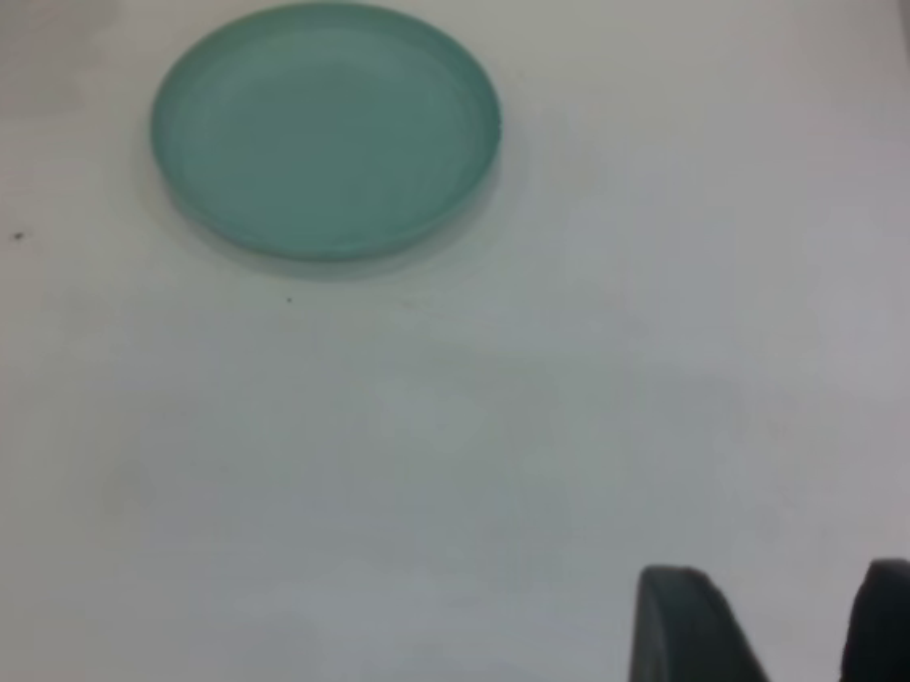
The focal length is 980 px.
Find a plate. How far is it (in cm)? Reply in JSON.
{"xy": [324, 129], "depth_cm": 65.7}
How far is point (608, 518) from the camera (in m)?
0.52
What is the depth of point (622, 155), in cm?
65.7
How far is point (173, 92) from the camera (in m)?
0.66
